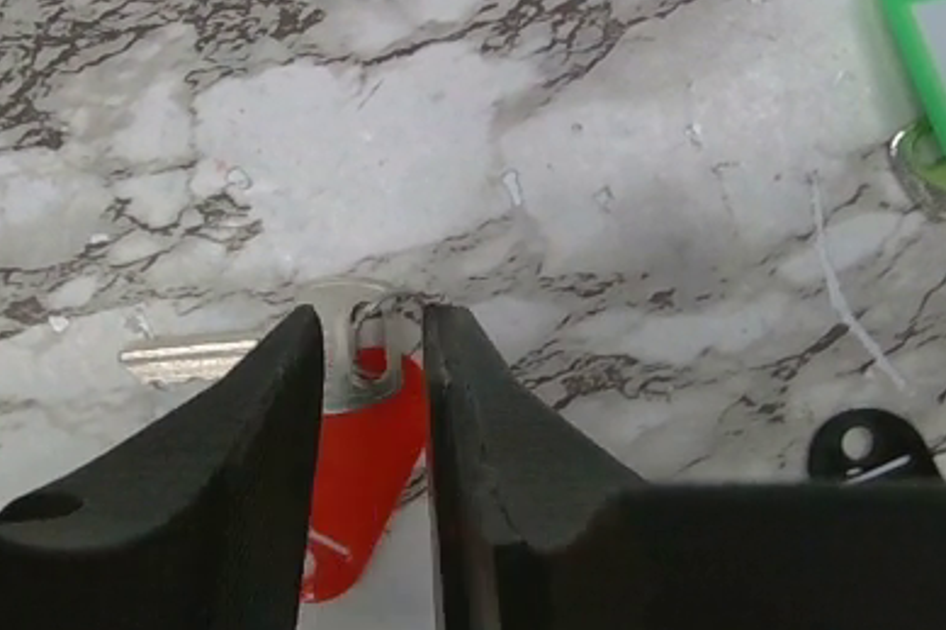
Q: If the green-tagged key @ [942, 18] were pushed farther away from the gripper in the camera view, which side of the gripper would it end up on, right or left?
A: right
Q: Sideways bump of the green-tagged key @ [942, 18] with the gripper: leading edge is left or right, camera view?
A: right
